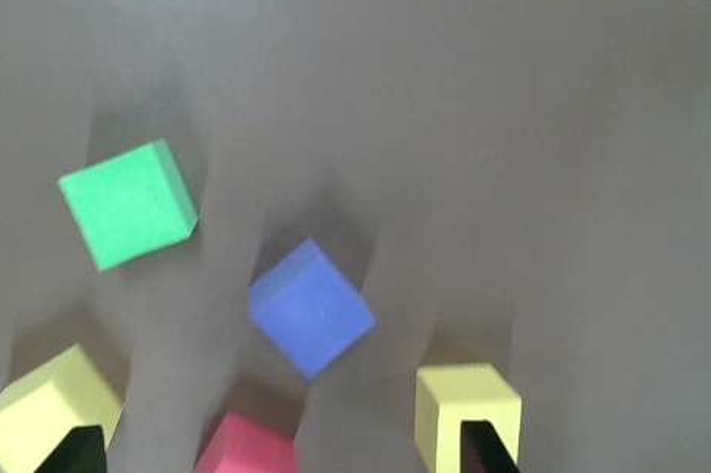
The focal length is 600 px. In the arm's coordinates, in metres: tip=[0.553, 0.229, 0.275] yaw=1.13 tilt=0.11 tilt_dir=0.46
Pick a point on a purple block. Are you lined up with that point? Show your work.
Purple block: pixel (308, 309)
Spot straight below the gripper: (269, 226)
Offset right in the picture ≈ 0.023 m
Offset up in the picture ≈ -0.043 m
Picture right, in the arm's axes = (cos(yaw), sin(yaw)) = (cos(1.13), sin(1.13)) = (0.427, 0.904)
Picture up, in the arm's axes = (-sin(yaw), cos(yaw)) = (-0.904, 0.427)
Move = offset right × picture right + offset up × picture up = 0.023 × (0.427, 0.904) + (-0.043) × (-0.904, 0.427) = (0.049, 0.002) m
Goal = tip + move = (0.553, 0.229) + (0.049, 0.002) = (0.602, 0.231) m
Distance to move = √(0.049² + 0.002²) = 0.049 m
Lined up (within 0.02 m)? 0.049 ≥ 0.02, so no
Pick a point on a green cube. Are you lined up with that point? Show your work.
Green cube: pixel (131, 205)
Spot straight below the gripper: (269, 226)
Offset right in the picture ≈ -0.084 m
Offset up in the picture ≈ 0.029 m
Picture right, in the arm's axes = (cos(yaw), sin(yaw)) = (cos(1.13), sin(1.13)) = (0.427, 0.904)
Picture up, in the arm's axes = (-sin(yaw), cos(yaw)) = (-0.904, 0.427)
Move = offset right × picture right + offset up × picture up = -0.084 × (0.427, 0.904) + 0.029 × (-0.904, 0.427) = (-0.062, -0.064) m
Goal = tip + move = (0.553, 0.229) + (-0.062, -0.064) = (0.491, 0.165) m
Distance to move = √((-0.062)² + (-0.064)²) = 0.089 m
Lined up (within 0.02 m)? 0.089 ≥ 0.02, so no
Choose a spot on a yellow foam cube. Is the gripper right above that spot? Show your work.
Yellow foam cube: pixel (455, 394)
Spot straight below the gripper: (269, 226)
Offset right in the picture ≈ 0.129 m
Offset up in the picture ≈ -0.118 m
Picture right, in the arm's axes = (cos(yaw), sin(yaw)) = (cos(1.13), sin(1.13)) = (0.427, 0.904)
Picture up, in the arm's axes = (-sin(yaw), cos(yaw)) = (-0.904, 0.427)
Move = offset right × picture right + offset up × picture up = 0.129 × (0.427, 0.904) + (-0.118) × (-0.904, 0.427) = (0.162, 0.066) m
Goal = tip + move = (0.553, 0.229) + (0.162, 0.066) = (0.715, 0.295) m
Distance to move = √(0.162² + 0.066²) = 0.175 m
Lined up (within 0.02 m)? 0.175 ≥ 0.02, so no
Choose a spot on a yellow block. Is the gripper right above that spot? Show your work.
Yellow block: pixel (65, 394)
Spot straight below the gripper: (269, 226)
Offset right in the picture ≈ -0.135 m
Offset up in the picture ≈ -0.095 m
Picture right, in the arm's axes = (cos(yaw), sin(yaw)) = (cos(1.13), sin(1.13)) = (0.427, 0.904)
Picture up, in the arm's axes = (-sin(yaw), cos(yaw)) = (-0.904, 0.427)
Move = offset right × picture right + offset up × picture up = -0.135 × (0.427, 0.904) + (-0.095) × (-0.904, 0.427) = (0.028, -0.163) m
Goal = tip + move = (0.553, 0.229) + (0.028, -0.163) = (0.581, 0.066) m
Distance to move = √(0.028² + (-0.163)²) = 0.165 m
Lined up (within 0.02 m)? 0.165 ≥ 0.02, so no
